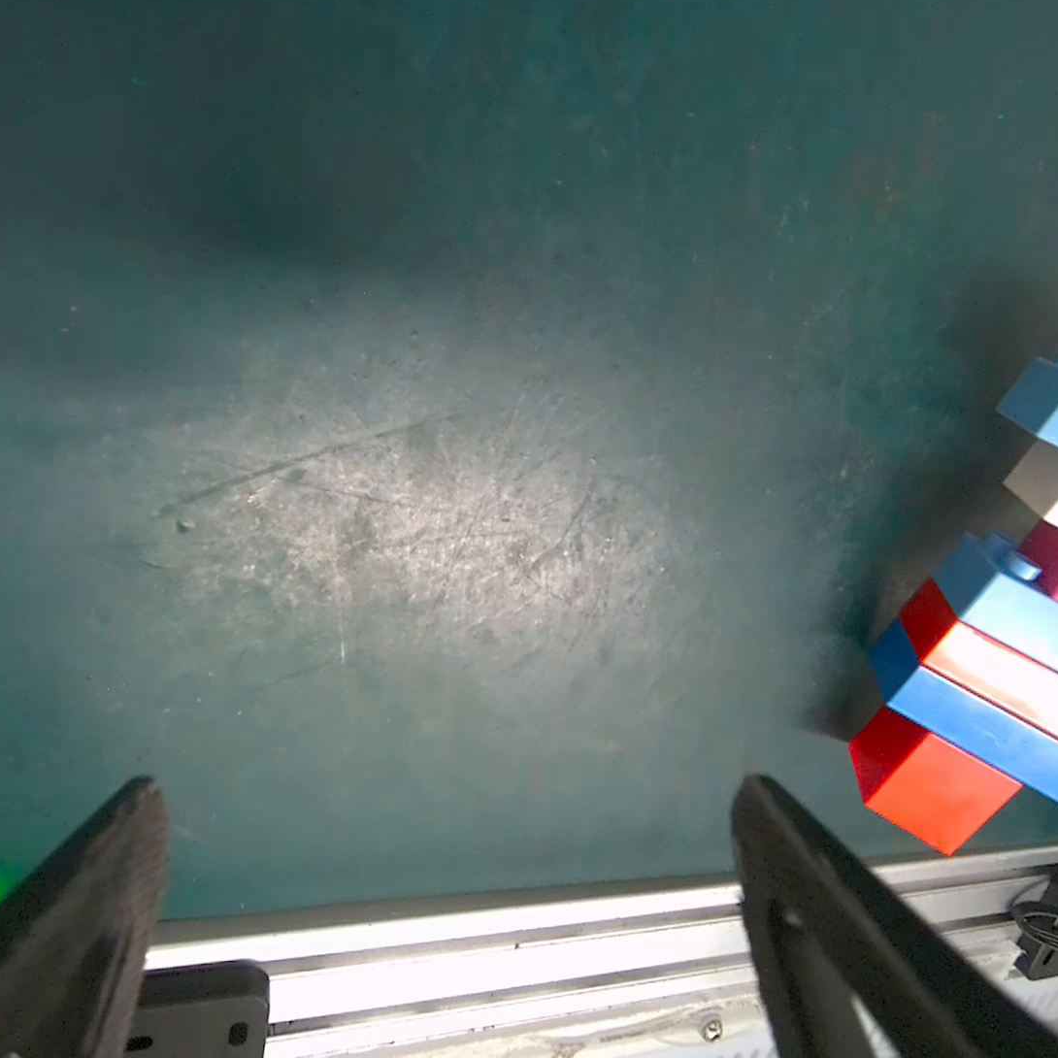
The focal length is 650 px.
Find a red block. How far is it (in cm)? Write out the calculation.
Position in the image: (933, 788)
Endpoints: (900, 826), (948, 743)
Size in the image = sqrt((948 - 900)**2 + (826 - 743)**2) = 96 px
True size ~ 3.6 cm
Distance = focal length * true size / size in the image = 650 * 3.6 / 96 = 24.4 cm
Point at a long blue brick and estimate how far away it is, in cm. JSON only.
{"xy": [984, 575], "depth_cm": 20.8}
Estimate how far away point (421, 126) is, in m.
0.153
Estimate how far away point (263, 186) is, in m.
0.149
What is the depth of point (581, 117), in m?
0.162
